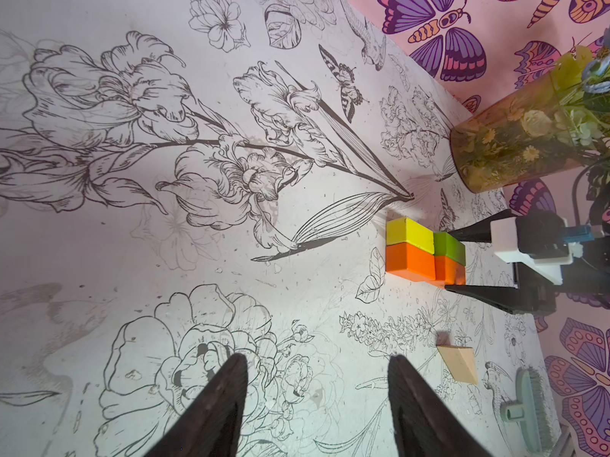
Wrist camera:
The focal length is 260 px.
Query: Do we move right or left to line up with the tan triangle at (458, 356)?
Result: Pretty sure it's right.
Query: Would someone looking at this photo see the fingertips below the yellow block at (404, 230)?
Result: Yes.
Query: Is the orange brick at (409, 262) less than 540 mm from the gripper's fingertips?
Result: yes
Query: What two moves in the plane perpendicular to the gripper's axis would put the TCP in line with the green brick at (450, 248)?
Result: The in-plane displacement from the gripper axis to the green brick at (450, 248) amounts to 16.8 cm right and 8.7 cm down.
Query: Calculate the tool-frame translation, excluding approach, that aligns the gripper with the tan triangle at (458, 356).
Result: Move 17.3 cm right and 19.6 cm down.
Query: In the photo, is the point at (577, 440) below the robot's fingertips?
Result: Yes.
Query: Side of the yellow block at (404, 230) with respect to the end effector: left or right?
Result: Right, that's it.
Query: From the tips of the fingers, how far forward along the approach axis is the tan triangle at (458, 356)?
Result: 15.4 cm from the fingertips.
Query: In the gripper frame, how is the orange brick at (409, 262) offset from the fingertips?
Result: Shift 10.0 cm right, 7.8 cm down and 17.7 cm forward.
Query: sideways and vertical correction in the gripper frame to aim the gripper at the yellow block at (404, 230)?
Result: The in-plane displacement from the gripper axis to the yellow block at (404, 230) amounts to 9.8 cm right and 5.4 cm down.
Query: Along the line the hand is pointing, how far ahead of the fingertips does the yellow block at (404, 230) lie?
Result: The yellow block at (404, 230): 20.2 cm.
